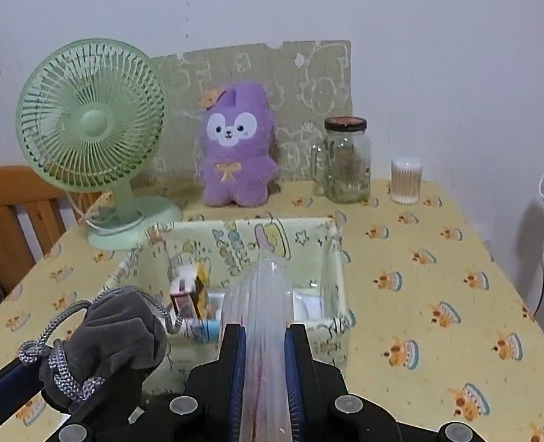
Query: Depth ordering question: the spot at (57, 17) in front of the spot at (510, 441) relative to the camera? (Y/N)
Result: N
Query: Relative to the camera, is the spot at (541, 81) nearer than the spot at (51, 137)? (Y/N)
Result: N
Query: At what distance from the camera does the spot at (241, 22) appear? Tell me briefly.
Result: 59.6 centimetres or so.
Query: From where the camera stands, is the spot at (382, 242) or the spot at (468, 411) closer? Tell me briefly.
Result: the spot at (468, 411)
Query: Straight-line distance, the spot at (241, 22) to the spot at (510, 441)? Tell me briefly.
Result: I get 71.9 centimetres.
